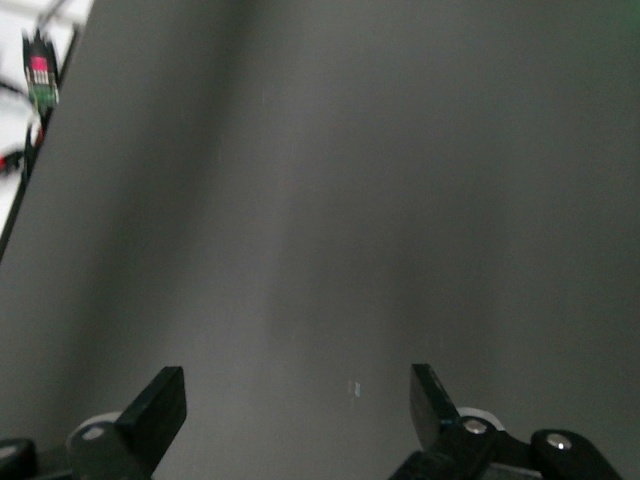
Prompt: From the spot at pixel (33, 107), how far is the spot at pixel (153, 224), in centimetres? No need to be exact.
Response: Straight line: 21 centimetres.

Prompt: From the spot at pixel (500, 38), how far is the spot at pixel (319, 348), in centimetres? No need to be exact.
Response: Straight line: 56 centimetres.

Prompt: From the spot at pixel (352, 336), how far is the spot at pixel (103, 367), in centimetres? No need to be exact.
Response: Straight line: 29 centimetres.

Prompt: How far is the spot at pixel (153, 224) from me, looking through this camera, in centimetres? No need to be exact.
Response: The spot at pixel (153, 224) sits about 48 centimetres away.

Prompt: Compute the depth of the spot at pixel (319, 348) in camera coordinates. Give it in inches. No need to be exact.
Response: 19 inches from the camera.

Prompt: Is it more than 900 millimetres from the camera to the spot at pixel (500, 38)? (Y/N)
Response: N

